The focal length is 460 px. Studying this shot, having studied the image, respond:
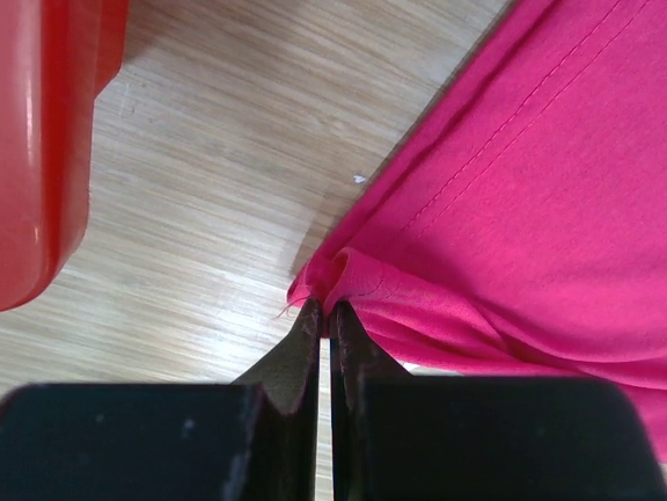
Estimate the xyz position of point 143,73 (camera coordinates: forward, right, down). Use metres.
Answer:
(0.130, -0.054, -0.050)

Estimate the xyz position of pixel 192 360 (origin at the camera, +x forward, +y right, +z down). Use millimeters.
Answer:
(207, -64, 50)

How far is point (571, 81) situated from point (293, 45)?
0.260 feet

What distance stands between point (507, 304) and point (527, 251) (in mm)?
26

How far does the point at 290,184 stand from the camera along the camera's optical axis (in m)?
0.151

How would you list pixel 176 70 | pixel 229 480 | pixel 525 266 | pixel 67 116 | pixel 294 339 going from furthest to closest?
pixel 525 266 > pixel 176 70 > pixel 294 339 > pixel 67 116 > pixel 229 480

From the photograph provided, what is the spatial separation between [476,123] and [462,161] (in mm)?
13

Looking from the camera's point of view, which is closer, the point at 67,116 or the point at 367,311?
the point at 67,116

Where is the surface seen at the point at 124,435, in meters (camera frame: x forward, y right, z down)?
(0.032, -0.015, 0.013)

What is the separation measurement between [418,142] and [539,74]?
3.8cm

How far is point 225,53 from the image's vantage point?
0.126m

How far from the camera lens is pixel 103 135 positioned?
14.1 cm

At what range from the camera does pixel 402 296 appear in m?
0.168

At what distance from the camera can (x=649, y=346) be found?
0.632ft

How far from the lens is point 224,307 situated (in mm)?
186

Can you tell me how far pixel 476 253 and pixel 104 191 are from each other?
131 mm

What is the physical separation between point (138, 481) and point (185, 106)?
0.124 metres

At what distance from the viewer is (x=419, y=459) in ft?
0.103

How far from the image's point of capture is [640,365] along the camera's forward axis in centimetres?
20.2

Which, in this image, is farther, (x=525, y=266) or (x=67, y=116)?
(x=525, y=266)

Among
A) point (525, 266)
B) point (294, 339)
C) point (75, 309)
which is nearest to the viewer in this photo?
point (294, 339)

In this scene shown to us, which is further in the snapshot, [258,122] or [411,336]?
[411,336]

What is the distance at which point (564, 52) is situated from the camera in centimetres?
12.3
